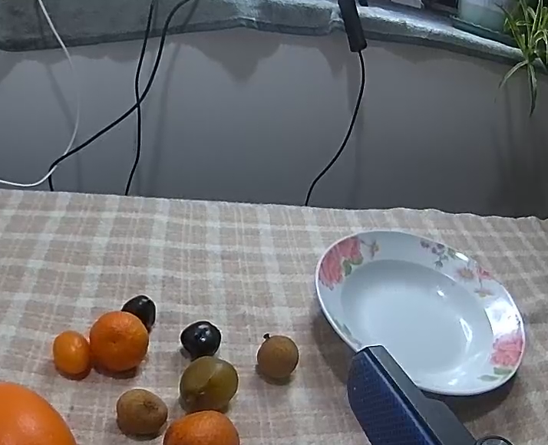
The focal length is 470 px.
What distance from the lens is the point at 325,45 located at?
0.564 meters

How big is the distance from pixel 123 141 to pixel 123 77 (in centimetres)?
8.8

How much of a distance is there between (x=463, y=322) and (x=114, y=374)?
0.274 meters

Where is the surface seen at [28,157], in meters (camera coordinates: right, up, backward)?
(-0.326, 0.089, -0.568)

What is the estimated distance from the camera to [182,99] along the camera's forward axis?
56.9 cm

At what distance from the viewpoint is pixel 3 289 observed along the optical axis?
12.09 inches

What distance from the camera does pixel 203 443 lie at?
0.209 meters

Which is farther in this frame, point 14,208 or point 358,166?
point 358,166

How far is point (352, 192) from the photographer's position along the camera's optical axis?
687 mm

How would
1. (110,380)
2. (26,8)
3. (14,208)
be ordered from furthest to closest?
(26,8) → (14,208) → (110,380)

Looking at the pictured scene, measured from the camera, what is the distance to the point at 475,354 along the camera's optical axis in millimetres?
329

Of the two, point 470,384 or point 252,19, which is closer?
point 470,384

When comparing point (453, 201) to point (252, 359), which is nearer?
point (252, 359)

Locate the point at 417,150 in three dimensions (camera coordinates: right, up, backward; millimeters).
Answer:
(215, 102, -670)

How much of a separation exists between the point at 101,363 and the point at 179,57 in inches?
15.64

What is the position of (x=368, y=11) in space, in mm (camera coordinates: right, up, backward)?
(134, 267, -562)

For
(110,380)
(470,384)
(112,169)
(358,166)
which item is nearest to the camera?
(110,380)

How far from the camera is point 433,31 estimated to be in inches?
22.47

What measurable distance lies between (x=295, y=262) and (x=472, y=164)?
43.5 centimetres

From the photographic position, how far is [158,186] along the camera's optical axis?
0.628m

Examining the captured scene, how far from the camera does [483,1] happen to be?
63.1cm

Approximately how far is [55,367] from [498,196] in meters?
0.723

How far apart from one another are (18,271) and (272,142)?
384 mm
